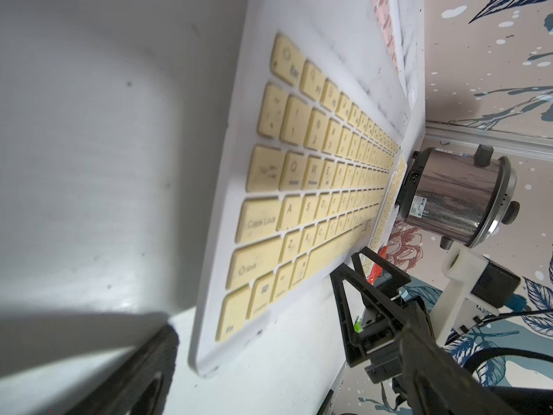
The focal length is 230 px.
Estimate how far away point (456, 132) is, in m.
0.680
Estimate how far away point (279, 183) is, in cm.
9.6
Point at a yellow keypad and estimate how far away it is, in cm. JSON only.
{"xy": [287, 61], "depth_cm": 7.9}
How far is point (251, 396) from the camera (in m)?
0.184
